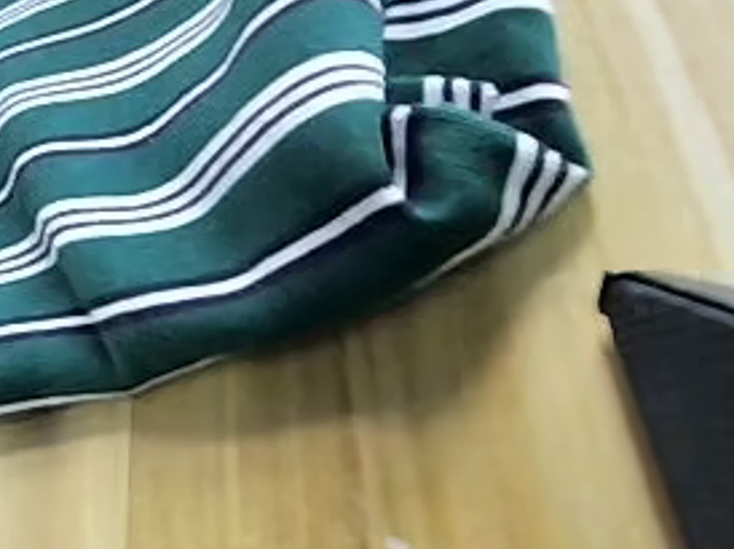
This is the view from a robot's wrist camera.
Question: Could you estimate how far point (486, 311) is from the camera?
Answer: around 12.0 cm

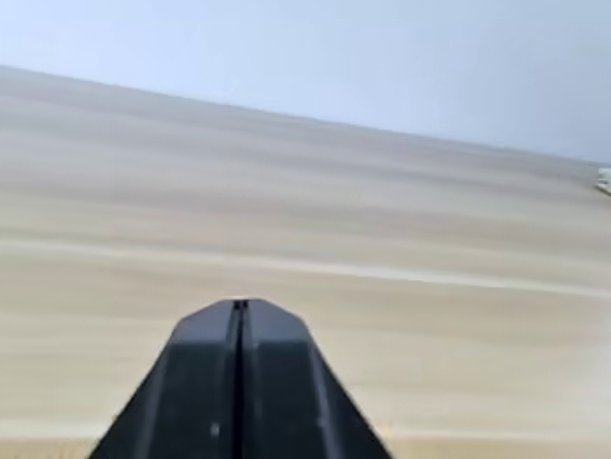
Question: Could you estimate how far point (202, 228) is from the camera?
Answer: around 30.5 cm

